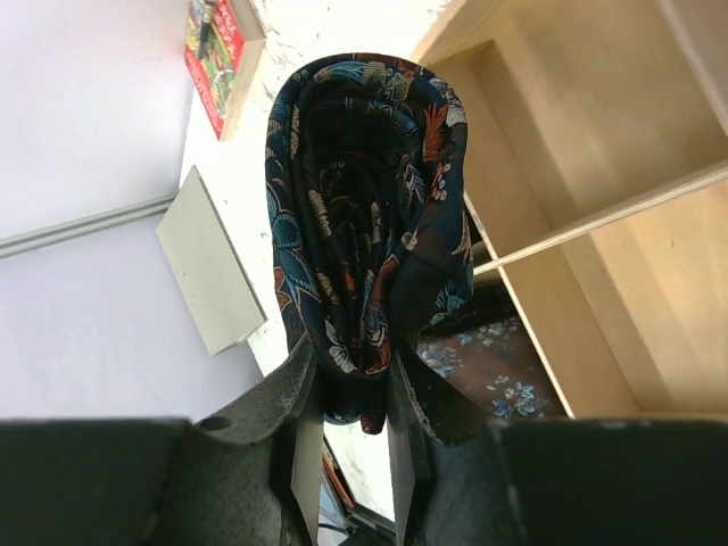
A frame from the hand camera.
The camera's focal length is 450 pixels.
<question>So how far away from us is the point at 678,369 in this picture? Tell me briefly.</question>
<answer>The camera is 8 in from the point at 678,369.</answer>
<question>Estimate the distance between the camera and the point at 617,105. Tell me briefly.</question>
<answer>About 8 in from the camera.</answer>
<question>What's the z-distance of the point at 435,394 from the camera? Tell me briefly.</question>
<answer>4 in from the camera.</answer>
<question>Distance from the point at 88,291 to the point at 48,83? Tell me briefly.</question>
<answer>Looks like 20 in.</answer>
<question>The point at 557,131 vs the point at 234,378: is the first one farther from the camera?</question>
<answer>no</answer>
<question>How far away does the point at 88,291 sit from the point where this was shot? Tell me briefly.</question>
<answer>37 in, roughly.</answer>
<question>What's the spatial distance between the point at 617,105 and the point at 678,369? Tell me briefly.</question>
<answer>My estimate is 5 in.</answer>
